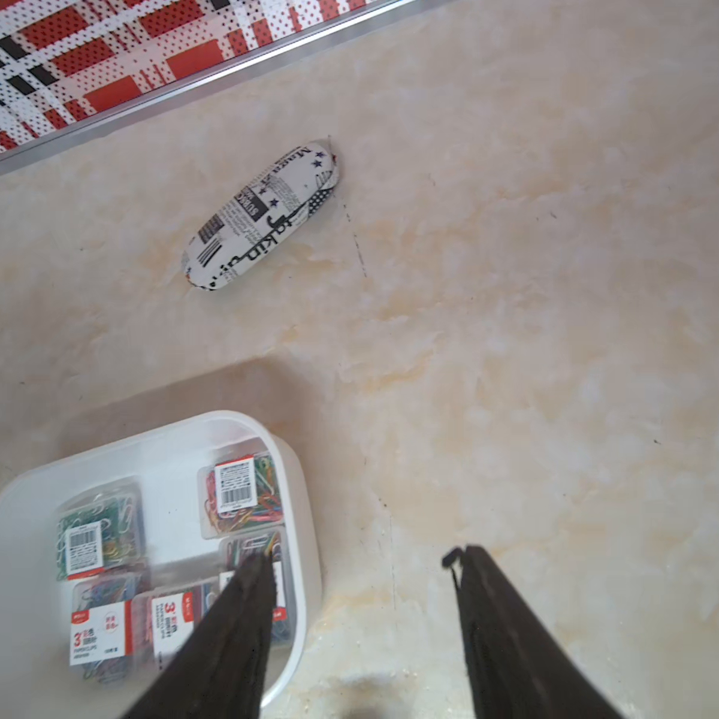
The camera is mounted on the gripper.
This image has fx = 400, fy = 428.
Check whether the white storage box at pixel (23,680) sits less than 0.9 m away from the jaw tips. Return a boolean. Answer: True
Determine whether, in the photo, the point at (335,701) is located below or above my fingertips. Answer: Below
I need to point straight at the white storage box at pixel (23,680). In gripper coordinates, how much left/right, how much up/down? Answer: Left: 0.253 m, then down: 0.249 m
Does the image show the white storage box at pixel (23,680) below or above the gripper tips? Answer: Below
